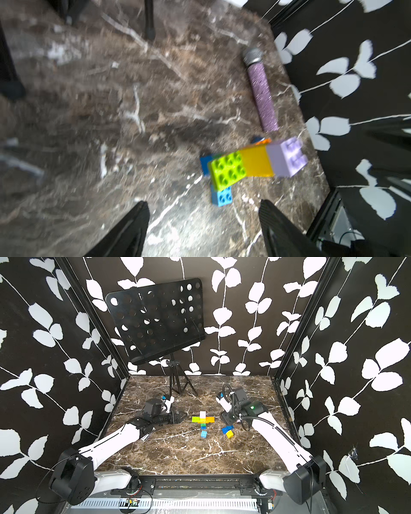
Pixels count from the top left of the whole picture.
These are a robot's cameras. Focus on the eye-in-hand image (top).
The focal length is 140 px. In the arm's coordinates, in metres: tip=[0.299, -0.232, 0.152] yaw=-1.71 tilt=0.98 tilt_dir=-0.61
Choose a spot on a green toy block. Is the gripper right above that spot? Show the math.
Green toy block: at (242, 165)
Going straight down, the gripper lands at: (146, 194)
Gap right in the picture ≈ 0.088 m
Gap up in the picture ≈ 0.033 m
Picture right, in the arm's axes = (cos(yaw), sin(yaw)) = (cos(-1.71), sin(-1.71)) = (-0.139, -0.990)
Picture up, in the arm's axes = (-sin(yaw), cos(yaw)) = (0.990, -0.139)
Move = gap right × picture right + gap up × picture up = 0.088 × (-0.139, -0.990) + 0.033 × (0.990, -0.139) = (0.020, -0.092) m
Goal = tip + move = (0.299, -0.232) + (0.020, -0.092) = (0.319, -0.324) m
Length of the move = √(0.020² + (-0.092)²) = 0.094 m
Lined up (within 0.02 m)? 0.094 ≥ 0.02, so no
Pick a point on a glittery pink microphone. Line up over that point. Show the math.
Glittery pink microphone: at (261, 93)
Going straight down, the gripper lands at: (146, 194)
Gap right in the picture ≈ 0.268 m
Gap up in the picture ≈ 0.228 m
Picture right, in the arm's axes = (cos(yaw), sin(yaw)) = (cos(-1.71), sin(-1.71)) = (-0.139, -0.990)
Picture up, in the arm's axes = (-sin(yaw), cos(yaw)) = (0.990, -0.139)
Move = gap right × picture right + gap up × picture up = 0.268 × (-0.139, -0.990) + 0.228 × (0.990, -0.139) = (0.188, -0.297) m
Goal = tip + move = (0.299, -0.232) + (0.188, -0.297) = (0.487, -0.529) m
Length of the move = √(0.188² + (-0.297)²) = 0.352 m
Lined up before the move (within 0.02 m)? 0.352 ≥ 0.02, so no
